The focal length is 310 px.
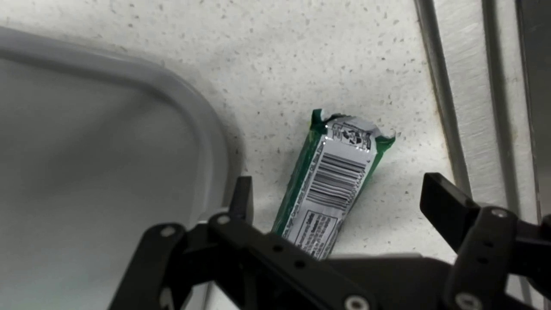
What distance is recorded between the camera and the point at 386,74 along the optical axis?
0.572 feet

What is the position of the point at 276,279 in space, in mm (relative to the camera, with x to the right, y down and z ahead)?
(-1, 34, 84)

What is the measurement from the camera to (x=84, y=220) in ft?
0.711

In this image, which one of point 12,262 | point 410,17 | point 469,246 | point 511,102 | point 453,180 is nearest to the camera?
point 469,246

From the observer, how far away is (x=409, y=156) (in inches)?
7.80

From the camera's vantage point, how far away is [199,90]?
178 millimetres

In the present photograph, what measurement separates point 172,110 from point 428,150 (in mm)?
157

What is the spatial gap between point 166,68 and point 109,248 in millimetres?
143

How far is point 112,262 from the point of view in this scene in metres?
0.235

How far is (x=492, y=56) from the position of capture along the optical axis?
0.170 m

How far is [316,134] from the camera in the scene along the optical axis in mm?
172

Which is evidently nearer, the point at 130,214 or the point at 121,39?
the point at 121,39

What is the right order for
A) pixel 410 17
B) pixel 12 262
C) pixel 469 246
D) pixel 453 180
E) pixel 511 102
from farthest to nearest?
pixel 12 262 → pixel 453 180 → pixel 511 102 → pixel 410 17 → pixel 469 246

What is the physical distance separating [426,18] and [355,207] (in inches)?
4.81

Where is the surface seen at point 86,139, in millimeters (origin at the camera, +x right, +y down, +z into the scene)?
(-116, -7, 189)

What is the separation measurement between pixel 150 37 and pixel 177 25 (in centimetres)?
1.6

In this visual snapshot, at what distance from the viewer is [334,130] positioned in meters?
0.170

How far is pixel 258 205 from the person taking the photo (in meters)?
0.215

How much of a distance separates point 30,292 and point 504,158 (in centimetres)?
35.9

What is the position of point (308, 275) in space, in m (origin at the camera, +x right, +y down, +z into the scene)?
(0.008, 0.031, 0.079)

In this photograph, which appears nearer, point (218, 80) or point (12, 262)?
point (218, 80)

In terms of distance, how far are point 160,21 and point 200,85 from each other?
0.123 ft

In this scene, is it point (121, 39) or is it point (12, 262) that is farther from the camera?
point (12, 262)
